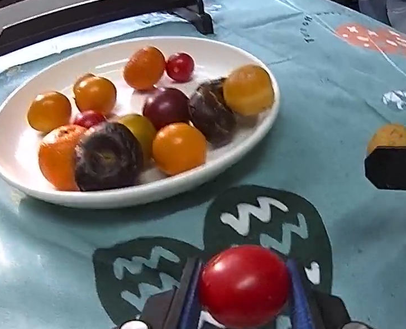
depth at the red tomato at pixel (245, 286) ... 99 millimetres
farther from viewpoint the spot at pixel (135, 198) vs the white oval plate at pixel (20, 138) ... the white oval plate at pixel (20, 138)
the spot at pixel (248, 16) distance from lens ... 511 millimetres
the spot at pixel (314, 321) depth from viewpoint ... 80 millimetres
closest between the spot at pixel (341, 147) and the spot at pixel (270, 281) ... the spot at pixel (270, 281)
